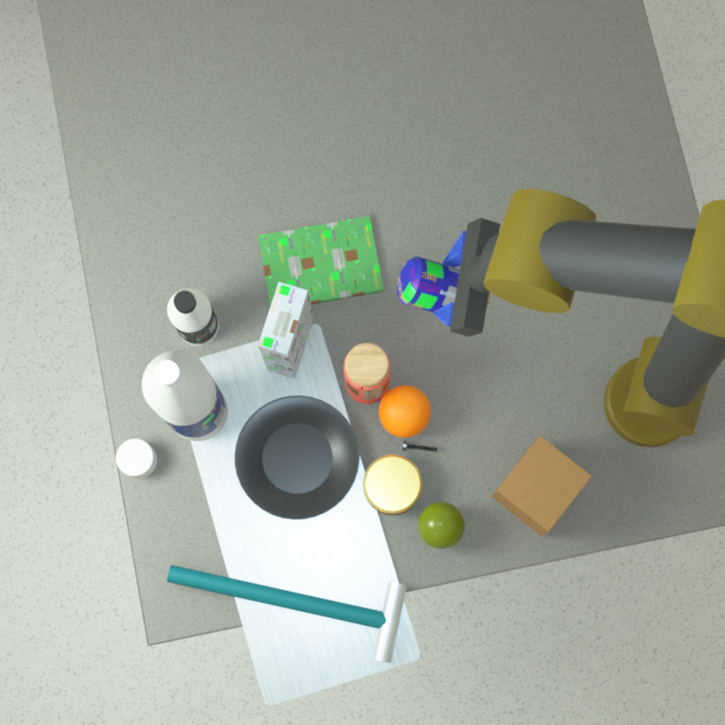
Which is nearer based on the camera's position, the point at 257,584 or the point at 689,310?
the point at 689,310

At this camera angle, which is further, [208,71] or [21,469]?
[21,469]

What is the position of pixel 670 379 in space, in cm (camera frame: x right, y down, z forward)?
(37.8, 2.1, 166.5)

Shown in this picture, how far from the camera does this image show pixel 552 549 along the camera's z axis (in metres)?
1.952

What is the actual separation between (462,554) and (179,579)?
1.328ft

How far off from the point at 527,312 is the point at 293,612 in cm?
55.9

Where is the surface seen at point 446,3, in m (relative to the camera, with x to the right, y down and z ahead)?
(0.132, -0.559, 2.115)

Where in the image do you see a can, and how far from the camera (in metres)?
(392, 484), 1.934 metres

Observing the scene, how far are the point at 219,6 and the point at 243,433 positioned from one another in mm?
678

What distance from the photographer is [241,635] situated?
2.847 meters

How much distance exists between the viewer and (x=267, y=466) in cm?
197.1

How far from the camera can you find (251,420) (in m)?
1.971

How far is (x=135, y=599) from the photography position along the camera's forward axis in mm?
2862

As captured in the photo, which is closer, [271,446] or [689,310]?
[689,310]

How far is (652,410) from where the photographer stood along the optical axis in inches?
70.94

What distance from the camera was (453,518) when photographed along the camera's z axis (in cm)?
189.9

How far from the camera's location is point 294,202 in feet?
6.740

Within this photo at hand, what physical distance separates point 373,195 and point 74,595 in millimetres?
1265
